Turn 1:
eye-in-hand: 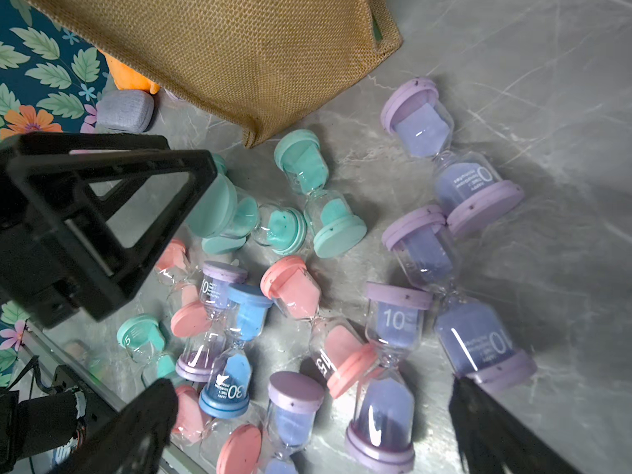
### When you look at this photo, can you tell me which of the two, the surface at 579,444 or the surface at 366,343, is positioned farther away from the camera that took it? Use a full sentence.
Comparing the surface at 366,343 and the surface at 579,444, the more distant object is the surface at 366,343.

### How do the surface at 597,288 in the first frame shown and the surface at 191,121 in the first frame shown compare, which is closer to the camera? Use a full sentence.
From the camera's viewpoint, the closer of the surface at 597,288 in the first frame shown and the surface at 191,121 in the first frame shown is the surface at 597,288 in the first frame shown.

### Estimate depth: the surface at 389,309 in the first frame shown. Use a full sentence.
The surface at 389,309 in the first frame shown has a depth from the camera of 18 cm.

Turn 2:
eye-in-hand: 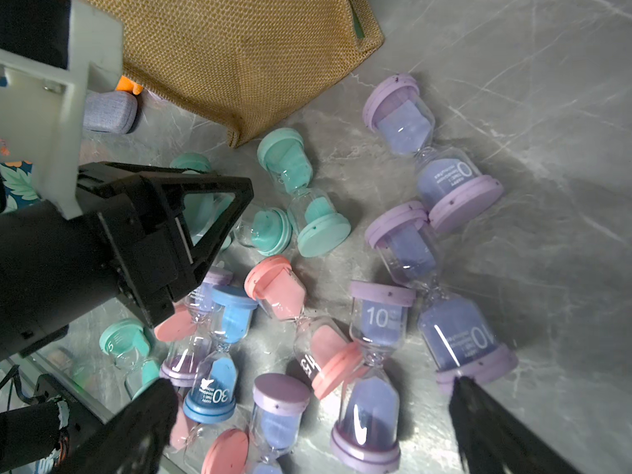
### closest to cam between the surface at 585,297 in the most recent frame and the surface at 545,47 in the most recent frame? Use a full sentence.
Comparing the surface at 585,297 in the most recent frame and the surface at 545,47 in the most recent frame, the smaller distance from the camera belongs to the surface at 585,297 in the most recent frame.

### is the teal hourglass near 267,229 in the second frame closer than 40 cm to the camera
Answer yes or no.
Yes

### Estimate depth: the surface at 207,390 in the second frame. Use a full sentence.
Judging by eye, the surface at 207,390 in the second frame is 23 cm from the camera.

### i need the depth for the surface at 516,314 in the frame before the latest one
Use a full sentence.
The surface at 516,314 in the frame before the latest one appears at a camera distance of 18 cm.

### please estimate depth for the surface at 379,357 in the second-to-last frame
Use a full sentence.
From the lens, the surface at 379,357 in the second-to-last frame is about 19 cm away.

